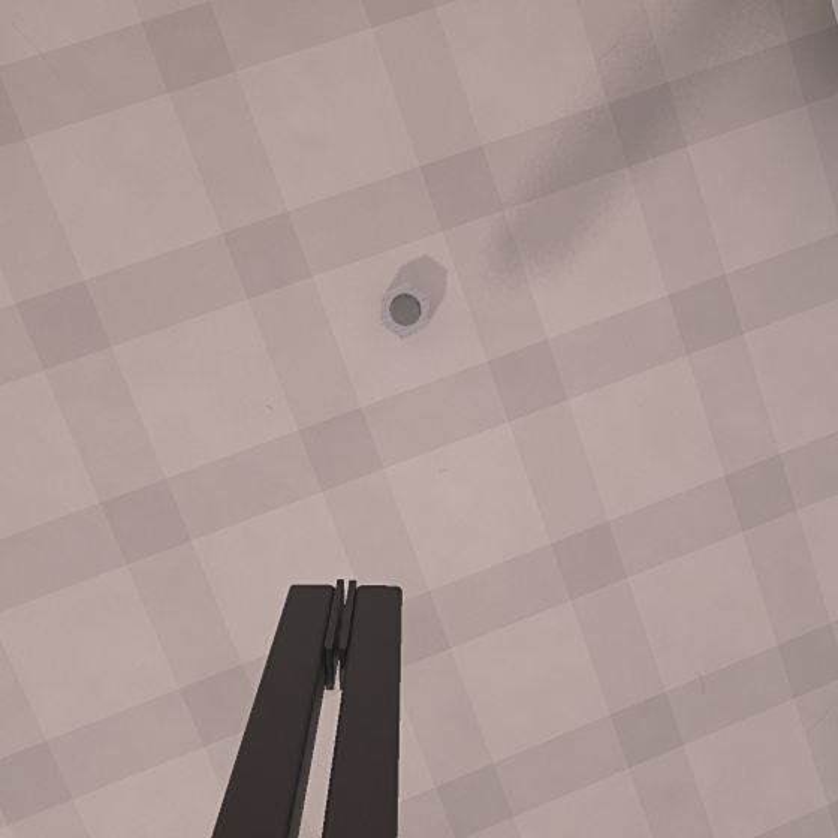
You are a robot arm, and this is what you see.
How long is a straight line from the fingertips to the nut?
0.083 meters
How long is a straight line from the fingertips to the surface at column 335, row 47?
0.143 meters
How long is a straight line from the fingertips to the surface at column 802, row 365?
0.154 meters
How long is a straight line from the fingertips to the surface at column 514, row 460?
0.076 meters
